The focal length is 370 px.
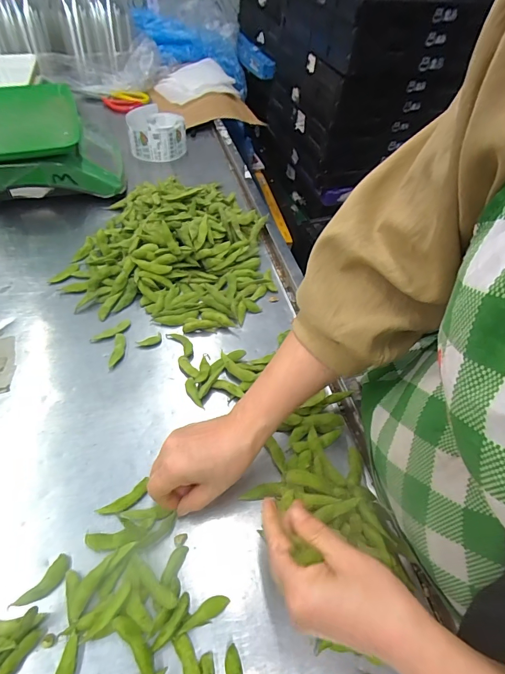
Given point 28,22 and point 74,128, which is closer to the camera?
point 74,128

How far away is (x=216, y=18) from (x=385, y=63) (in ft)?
2.154

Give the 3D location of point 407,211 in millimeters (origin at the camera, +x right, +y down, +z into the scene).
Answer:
(114, -91, 296)

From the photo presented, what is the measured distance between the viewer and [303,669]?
0.939ft

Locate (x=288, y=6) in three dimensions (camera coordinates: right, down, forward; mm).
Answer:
(85, -839, 1058)

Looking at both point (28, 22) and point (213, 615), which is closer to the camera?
point (213, 615)

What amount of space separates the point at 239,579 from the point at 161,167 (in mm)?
840

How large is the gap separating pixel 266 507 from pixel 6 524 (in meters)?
0.268

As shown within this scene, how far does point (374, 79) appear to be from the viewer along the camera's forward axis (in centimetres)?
89.1

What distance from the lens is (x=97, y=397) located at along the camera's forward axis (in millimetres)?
445

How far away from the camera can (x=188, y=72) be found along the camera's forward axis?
3.680 feet

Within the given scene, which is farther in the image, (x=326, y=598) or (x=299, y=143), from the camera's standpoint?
(x=299, y=143)

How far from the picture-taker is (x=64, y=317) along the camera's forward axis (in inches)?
21.12

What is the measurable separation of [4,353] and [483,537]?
0.555 meters

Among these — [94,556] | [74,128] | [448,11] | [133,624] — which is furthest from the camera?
[448,11]

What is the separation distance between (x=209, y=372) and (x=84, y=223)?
17.41 inches

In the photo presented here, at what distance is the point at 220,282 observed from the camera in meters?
0.597

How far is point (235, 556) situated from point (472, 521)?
0.213 metres

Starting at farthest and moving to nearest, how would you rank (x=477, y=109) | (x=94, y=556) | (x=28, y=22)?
(x=28, y=22), (x=94, y=556), (x=477, y=109)

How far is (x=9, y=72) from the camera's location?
952 mm

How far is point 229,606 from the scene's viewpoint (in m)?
0.311

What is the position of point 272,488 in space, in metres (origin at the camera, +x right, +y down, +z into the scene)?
(0.020, 0.163, 0.381)

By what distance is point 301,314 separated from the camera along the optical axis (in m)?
0.343
